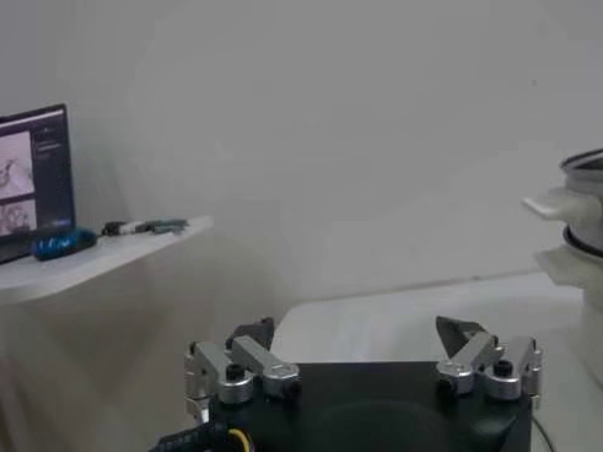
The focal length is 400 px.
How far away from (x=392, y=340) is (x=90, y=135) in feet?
2.44

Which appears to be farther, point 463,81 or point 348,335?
point 463,81

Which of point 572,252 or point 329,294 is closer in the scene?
point 572,252

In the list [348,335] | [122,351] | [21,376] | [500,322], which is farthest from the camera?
[21,376]

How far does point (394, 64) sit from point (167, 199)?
0.52m

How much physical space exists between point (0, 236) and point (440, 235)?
825mm

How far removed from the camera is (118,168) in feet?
2.89

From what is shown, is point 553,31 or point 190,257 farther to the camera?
point 190,257

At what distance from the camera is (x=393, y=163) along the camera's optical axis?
73.3 cm

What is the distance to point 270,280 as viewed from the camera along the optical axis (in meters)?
0.83

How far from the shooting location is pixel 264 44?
0.76 metres

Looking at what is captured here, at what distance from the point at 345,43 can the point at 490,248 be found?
45.5cm

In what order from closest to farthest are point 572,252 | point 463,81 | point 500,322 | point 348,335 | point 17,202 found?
point 572,252
point 500,322
point 348,335
point 463,81
point 17,202

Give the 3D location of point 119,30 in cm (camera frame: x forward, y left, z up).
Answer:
(82.7, 35.7, 38.6)

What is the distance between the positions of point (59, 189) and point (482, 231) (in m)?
0.78

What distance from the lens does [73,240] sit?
566mm

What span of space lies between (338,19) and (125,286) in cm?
70.8

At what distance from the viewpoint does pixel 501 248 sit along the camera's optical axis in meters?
0.71

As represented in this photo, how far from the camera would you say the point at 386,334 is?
0.59 meters

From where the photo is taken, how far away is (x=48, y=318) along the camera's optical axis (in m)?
0.99

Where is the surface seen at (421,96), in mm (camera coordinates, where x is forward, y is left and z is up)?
(700, -214, 229)

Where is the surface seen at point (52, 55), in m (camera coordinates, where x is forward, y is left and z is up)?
(0.875, 0.512, 0.350)

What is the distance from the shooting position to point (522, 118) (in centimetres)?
66.1
